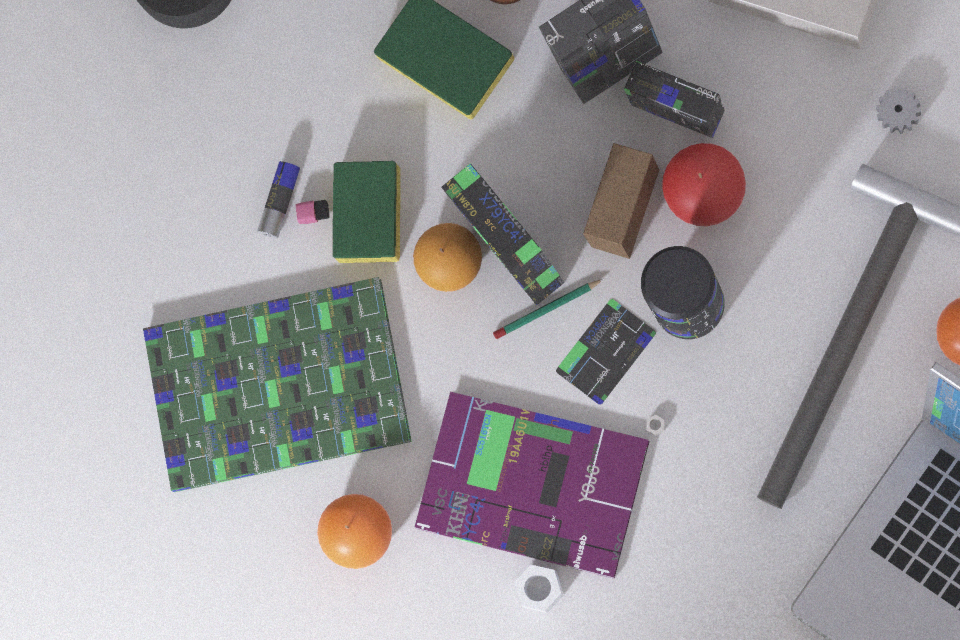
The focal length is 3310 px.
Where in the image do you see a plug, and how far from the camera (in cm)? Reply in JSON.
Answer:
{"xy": [312, 211], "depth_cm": 310.5}

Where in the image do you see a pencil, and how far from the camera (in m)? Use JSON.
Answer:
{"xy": [545, 309], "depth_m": 3.066}

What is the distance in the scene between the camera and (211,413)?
3.091 metres

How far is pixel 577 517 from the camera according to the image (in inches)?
119.19

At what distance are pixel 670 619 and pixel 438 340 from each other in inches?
13.33

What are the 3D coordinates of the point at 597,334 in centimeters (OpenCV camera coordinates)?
(10.9, 1.3, 306.2)

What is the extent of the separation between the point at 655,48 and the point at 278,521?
0.562 m

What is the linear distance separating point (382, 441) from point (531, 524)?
0.523ft

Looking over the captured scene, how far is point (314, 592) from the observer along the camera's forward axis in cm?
306.2

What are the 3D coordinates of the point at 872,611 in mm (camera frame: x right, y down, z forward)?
(352, 262, 2971)

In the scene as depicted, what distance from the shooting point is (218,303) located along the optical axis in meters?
3.122

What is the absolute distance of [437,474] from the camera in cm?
305.3

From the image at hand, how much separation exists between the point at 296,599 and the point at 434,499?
0.159 metres

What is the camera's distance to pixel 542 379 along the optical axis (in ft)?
10.050

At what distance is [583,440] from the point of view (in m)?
3.038

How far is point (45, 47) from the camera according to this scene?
319.0 centimetres
